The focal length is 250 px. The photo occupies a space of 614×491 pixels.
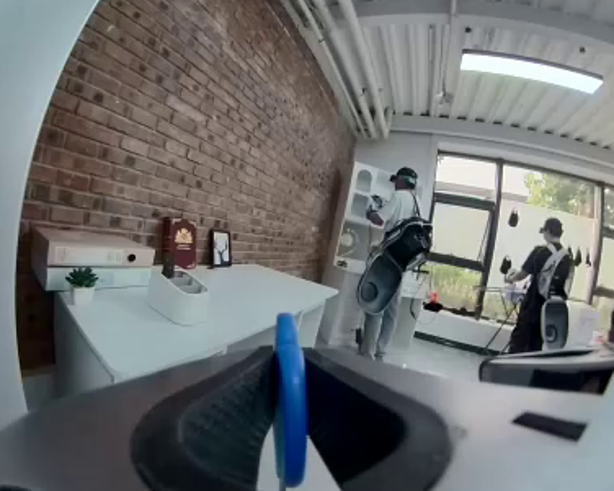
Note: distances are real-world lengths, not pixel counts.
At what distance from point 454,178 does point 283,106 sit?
2.955 m

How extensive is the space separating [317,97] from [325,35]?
0.571 meters

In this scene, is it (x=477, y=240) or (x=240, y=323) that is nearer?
(x=240, y=323)

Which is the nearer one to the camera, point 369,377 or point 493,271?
point 369,377

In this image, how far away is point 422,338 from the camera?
3193 mm

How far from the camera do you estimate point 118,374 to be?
0.313 meters

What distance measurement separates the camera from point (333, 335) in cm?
245.4

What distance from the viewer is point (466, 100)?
2549 millimetres

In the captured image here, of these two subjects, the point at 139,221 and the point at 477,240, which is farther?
the point at 477,240

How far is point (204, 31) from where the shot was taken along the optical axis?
86.6 centimetres

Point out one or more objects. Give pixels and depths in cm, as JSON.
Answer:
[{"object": "container", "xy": [180, 294], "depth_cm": 54.1}, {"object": "blue handle", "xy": [289, 398], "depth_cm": 8.4}]

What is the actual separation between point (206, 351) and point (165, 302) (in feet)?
0.592

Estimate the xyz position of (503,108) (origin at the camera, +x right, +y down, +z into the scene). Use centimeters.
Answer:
(249.8, -165.0, 239.9)

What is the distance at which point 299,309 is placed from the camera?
942 millimetres

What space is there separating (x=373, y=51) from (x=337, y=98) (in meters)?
0.654

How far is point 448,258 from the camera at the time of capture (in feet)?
11.020

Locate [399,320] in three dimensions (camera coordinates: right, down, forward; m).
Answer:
(1.006, 0.822, 2.595)

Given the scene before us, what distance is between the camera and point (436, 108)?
2.880 m
